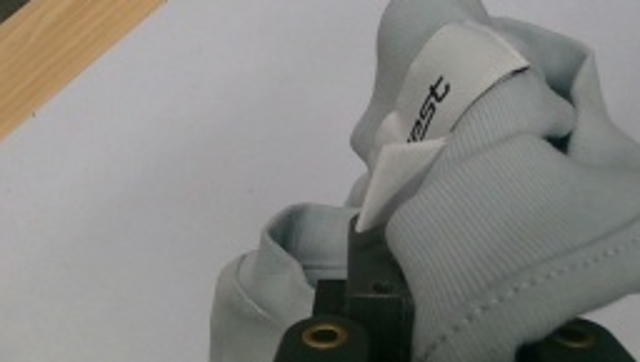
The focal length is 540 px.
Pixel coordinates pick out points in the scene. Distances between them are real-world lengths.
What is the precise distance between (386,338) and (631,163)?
50 millimetres

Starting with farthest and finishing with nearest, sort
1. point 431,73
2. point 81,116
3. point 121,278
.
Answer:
point 81,116 → point 121,278 → point 431,73

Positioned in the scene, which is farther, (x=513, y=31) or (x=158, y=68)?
(x=158, y=68)

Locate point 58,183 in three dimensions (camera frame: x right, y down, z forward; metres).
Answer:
(-0.162, 0.002, 0.350)

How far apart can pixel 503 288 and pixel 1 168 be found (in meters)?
0.36

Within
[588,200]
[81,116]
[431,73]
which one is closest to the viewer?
[588,200]

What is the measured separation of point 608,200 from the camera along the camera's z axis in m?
0.08

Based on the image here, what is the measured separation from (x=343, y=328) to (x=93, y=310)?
0.924 feet

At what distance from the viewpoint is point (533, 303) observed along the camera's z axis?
0.07m

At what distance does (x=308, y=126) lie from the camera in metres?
0.35

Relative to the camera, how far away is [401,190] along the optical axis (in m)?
0.10

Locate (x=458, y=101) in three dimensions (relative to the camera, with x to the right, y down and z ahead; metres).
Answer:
(0.024, -0.014, 0.092)

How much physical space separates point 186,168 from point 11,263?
11.7 cm

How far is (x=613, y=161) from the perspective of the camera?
0.09 metres

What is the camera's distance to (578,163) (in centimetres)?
8.4

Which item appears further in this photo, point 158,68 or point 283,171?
point 158,68

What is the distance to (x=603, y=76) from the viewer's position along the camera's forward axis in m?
0.34

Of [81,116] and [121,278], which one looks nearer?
[121,278]

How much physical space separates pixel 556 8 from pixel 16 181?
0.37m

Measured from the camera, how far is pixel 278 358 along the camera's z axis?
0.228 feet

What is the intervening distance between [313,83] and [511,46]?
270 mm

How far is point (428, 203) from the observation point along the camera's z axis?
0.285ft

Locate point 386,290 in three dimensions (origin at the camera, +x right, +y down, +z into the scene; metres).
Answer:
(0.011, 0.018, 0.085)
